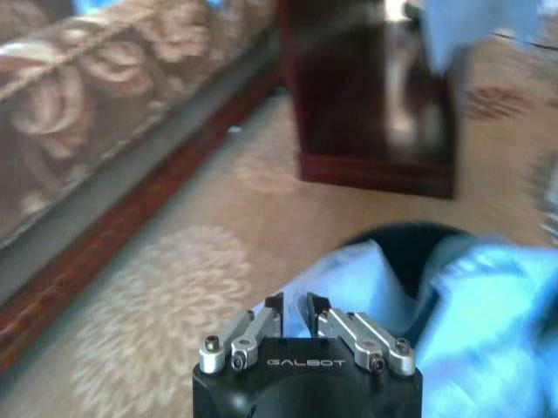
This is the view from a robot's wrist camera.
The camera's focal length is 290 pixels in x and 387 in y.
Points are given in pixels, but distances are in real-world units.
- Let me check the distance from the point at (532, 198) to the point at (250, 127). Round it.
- Around 98cm.
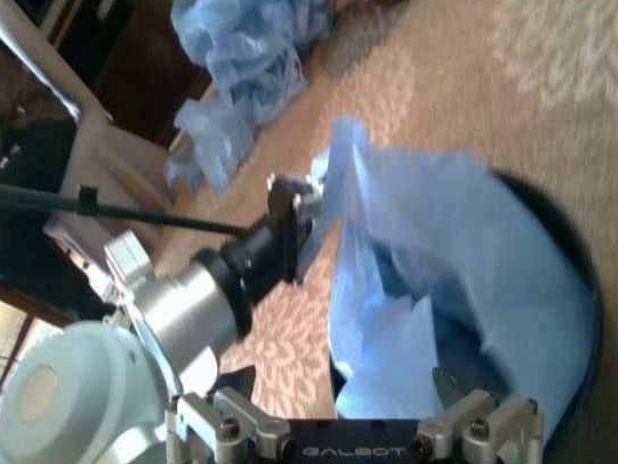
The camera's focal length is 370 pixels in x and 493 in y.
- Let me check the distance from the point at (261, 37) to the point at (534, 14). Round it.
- Around 78cm.
